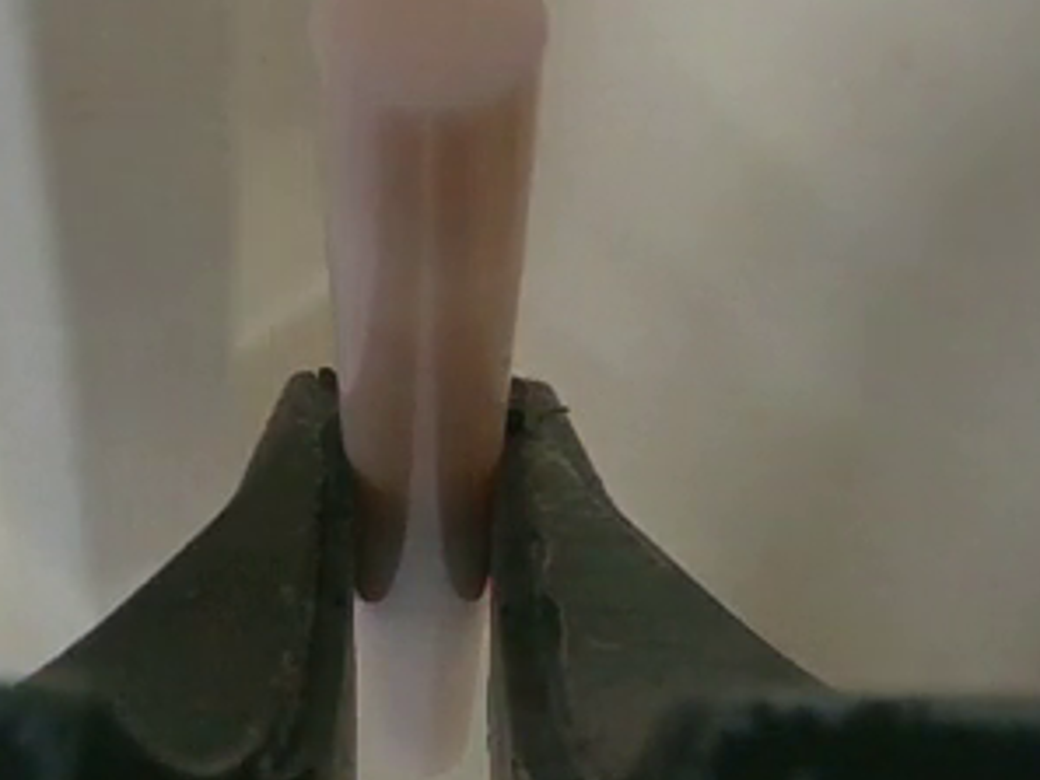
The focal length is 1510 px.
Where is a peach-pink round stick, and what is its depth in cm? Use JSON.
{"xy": [428, 19], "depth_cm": 8.3}
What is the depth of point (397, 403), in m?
0.10
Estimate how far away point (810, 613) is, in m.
0.22
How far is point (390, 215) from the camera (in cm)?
8.9
